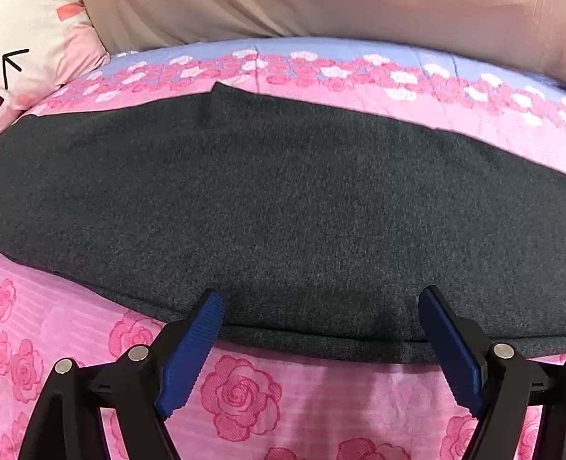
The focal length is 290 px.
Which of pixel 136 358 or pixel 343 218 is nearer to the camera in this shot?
pixel 136 358

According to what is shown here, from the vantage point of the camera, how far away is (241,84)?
0.299m

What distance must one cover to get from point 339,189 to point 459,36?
39.4 cm

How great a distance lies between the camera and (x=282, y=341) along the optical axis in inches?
4.85

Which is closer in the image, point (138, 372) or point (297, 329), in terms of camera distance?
point (138, 372)

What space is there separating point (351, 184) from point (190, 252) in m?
0.108

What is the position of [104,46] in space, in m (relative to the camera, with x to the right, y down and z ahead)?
(-0.408, -0.385, 0.456)

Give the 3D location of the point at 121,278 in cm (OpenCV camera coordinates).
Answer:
(-8.8, 2.6, 13.9)

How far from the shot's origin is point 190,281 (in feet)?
0.469

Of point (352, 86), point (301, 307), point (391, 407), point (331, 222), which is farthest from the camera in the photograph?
point (352, 86)

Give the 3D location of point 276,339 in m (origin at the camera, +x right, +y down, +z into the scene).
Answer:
(-0.004, 0.049, 0.124)

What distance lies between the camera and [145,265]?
14.7 centimetres

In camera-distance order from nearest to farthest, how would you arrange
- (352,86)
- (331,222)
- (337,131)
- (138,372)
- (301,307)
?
(138,372), (301,307), (331,222), (337,131), (352,86)

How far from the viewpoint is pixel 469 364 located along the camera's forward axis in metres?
0.064

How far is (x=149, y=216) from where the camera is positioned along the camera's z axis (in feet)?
0.558

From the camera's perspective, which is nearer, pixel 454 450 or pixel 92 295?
pixel 454 450

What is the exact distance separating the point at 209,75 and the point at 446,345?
14.63 inches

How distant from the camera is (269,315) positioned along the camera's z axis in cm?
13.1

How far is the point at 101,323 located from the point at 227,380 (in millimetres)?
77

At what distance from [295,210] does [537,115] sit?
0.375 meters

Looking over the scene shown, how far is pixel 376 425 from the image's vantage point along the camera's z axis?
100mm

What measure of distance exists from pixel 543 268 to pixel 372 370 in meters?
0.131

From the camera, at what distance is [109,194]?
18.0cm
